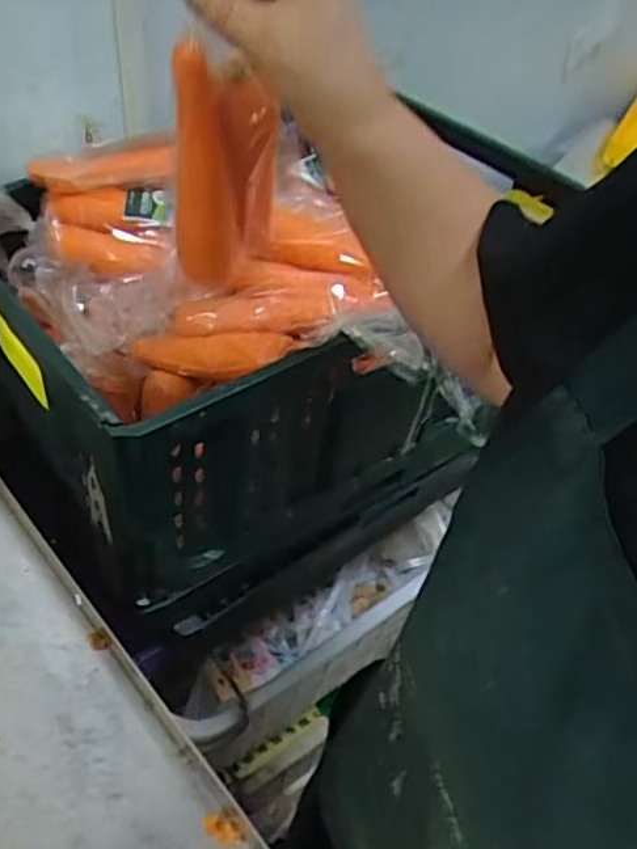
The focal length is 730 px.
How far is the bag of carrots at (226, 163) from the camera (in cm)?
56.9
